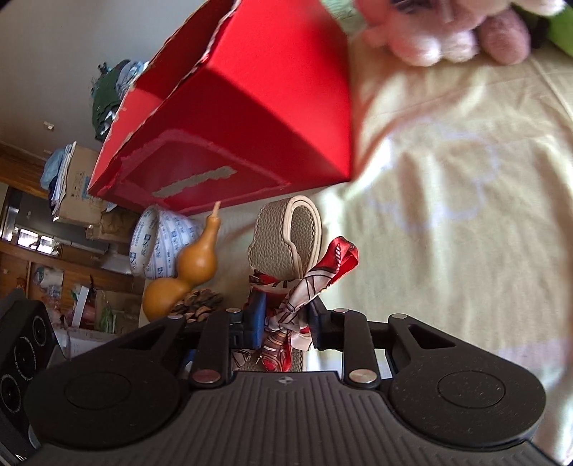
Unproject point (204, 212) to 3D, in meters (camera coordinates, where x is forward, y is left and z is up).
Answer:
(0.290, 0.093, 0.022)

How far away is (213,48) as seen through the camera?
0.10 meters

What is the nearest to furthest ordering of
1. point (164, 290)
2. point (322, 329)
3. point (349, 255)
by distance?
point (322, 329), point (349, 255), point (164, 290)

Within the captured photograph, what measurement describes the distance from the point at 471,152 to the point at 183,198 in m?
0.25

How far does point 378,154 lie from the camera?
175mm

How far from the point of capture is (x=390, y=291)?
0.15 m

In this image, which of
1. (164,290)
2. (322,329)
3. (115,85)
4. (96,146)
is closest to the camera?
(322,329)

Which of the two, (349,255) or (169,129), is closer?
(349,255)

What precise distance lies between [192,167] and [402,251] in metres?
0.15

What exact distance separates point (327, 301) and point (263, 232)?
0.223 ft

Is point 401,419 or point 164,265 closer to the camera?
point 401,419

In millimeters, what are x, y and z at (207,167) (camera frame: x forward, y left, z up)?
(182, 57, 47)

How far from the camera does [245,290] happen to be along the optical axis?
22.1 centimetres

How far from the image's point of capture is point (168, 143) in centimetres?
15.2

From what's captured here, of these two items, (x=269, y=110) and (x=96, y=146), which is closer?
(x=269, y=110)

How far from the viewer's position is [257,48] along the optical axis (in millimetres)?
117

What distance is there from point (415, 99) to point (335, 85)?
6.4 cm

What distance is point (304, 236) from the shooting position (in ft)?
0.46

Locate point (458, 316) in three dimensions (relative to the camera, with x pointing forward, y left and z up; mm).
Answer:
(118, -93, -45)

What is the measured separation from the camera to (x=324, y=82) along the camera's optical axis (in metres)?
0.17

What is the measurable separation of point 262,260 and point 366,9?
21.8 cm

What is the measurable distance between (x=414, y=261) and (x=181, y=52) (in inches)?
13.58

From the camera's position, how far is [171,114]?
0.405ft
